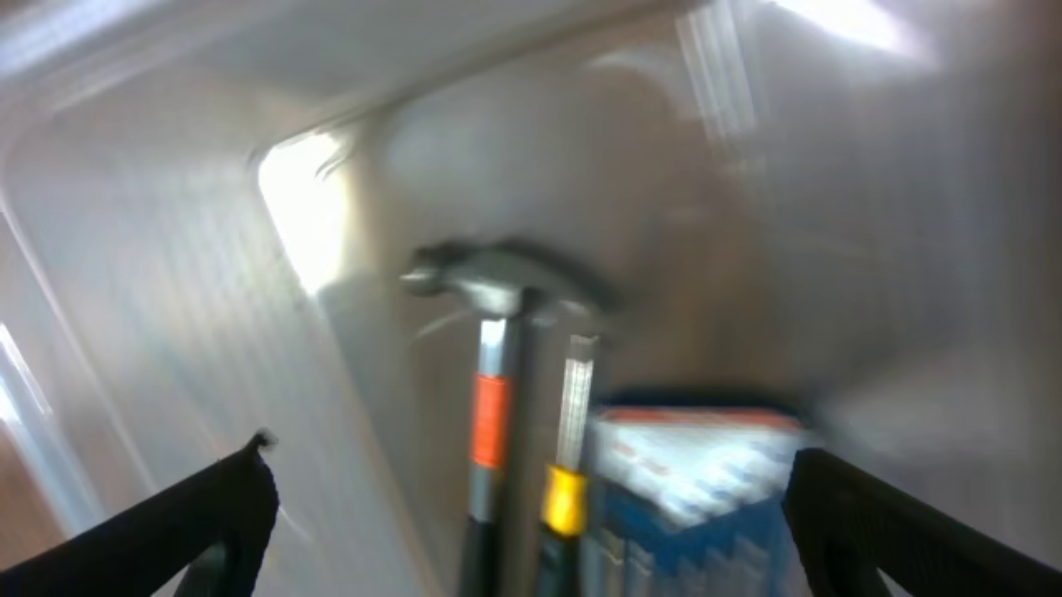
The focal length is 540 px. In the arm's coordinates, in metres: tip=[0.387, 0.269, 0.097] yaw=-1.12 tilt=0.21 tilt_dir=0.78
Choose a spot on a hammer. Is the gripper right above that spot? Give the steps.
Hammer: at (515, 279)
Where the gripper would land: (547, 325)
Error right in the picture ≈ -0.012 m
Error up in the picture ≈ 0.017 m
Picture right, in the arm's axes = (cos(yaw), sin(yaw)) = (cos(-1.12), sin(-1.12)) = (0.436, -0.900)
Picture up, in the arm's axes = (-sin(yaw), cos(yaw)) = (0.900, 0.436)
Move = error right · picture right + error up · picture up = -0.012 · (0.436, -0.900) + 0.017 · (0.900, 0.436) = (0.010, 0.018) m
Goal = tip + move = (0.387, 0.269) + (0.010, 0.018) = (0.397, 0.287) m
Length of the move = √(0.010² + 0.018²) = 0.021 m
Lined up (within 0.02 m)? 0.021 ≥ 0.02, so no
